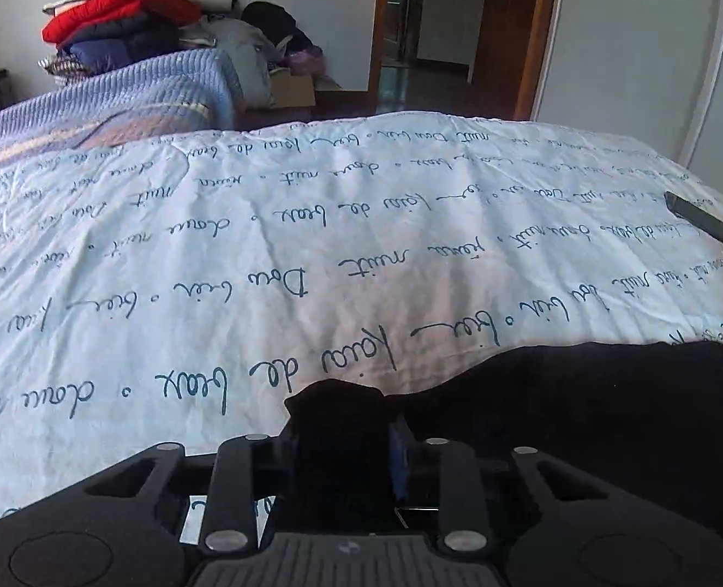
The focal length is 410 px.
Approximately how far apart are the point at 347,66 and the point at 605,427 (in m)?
2.514

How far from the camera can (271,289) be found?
0.231 m

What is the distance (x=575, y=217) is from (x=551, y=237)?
2.39 inches

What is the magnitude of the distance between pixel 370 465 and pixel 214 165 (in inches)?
12.36

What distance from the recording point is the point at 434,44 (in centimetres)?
344.2

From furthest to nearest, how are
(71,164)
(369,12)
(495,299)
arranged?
1. (369,12)
2. (71,164)
3. (495,299)

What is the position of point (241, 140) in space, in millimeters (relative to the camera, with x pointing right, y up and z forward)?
(-126, 165, 398)

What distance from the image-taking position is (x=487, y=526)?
6.1 centimetres

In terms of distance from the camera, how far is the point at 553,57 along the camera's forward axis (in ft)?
4.137

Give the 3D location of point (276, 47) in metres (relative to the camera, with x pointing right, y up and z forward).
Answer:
(-0.414, 1.249, 1.750)

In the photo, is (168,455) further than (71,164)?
No

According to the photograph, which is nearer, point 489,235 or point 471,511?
point 471,511

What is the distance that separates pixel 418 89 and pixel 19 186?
313.2 centimetres

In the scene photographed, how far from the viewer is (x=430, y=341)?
21.0 centimetres

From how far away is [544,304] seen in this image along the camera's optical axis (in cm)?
23.9

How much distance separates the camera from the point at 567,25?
1.125m

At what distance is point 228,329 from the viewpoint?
0.675 feet

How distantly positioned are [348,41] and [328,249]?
2363 mm

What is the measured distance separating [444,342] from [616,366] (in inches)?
4.07

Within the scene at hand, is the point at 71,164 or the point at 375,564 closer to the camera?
the point at 375,564

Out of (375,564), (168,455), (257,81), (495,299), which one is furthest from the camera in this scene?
(257,81)

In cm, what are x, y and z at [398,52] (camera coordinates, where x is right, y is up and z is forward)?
(39.1, 246.0, 360.8)

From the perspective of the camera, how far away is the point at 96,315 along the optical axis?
20.5 centimetres
